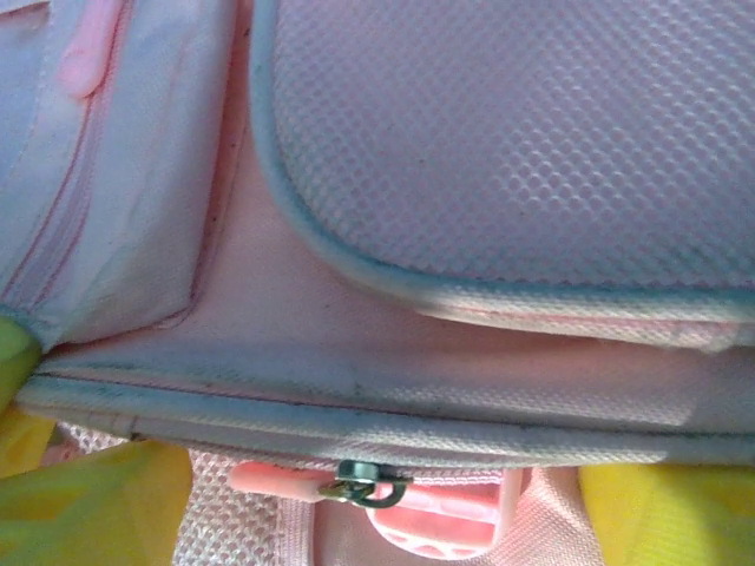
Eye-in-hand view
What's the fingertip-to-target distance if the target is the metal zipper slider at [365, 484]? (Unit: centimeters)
1.3 cm.
